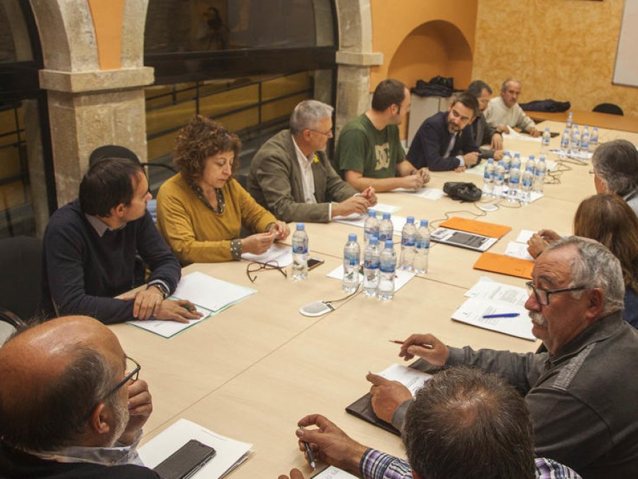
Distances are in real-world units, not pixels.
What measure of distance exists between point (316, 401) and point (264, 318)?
649mm

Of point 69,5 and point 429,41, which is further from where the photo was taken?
point 429,41

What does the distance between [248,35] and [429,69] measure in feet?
14.3

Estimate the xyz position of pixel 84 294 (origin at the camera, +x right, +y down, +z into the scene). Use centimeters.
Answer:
(-99, 23, 271)

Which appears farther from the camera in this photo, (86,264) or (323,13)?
(323,13)

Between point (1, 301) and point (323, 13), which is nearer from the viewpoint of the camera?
point (1, 301)

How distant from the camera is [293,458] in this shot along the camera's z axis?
186 cm

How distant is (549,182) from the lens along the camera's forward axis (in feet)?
17.1

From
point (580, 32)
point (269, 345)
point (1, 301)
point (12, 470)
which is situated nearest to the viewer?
point (12, 470)

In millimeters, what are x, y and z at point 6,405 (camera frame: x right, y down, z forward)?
(-634, 336, 1304)

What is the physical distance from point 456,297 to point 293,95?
5253mm

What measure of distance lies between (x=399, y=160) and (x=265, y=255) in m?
2.20

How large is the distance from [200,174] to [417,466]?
7.59 feet

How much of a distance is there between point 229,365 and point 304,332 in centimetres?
38

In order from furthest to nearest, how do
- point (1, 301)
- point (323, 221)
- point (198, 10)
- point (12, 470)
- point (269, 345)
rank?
1. point (198, 10)
2. point (323, 221)
3. point (1, 301)
4. point (269, 345)
5. point (12, 470)

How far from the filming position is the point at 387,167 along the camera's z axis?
505 cm

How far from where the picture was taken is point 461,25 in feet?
31.8

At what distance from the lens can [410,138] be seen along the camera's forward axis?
9.42 m

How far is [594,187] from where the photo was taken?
5.13m

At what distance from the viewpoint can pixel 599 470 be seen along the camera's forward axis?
1.83 metres

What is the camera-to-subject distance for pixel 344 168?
473 centimetres

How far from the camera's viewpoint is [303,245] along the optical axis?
10.1ft

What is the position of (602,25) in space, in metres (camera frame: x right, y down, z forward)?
(4.00, -3.02, 9.19)
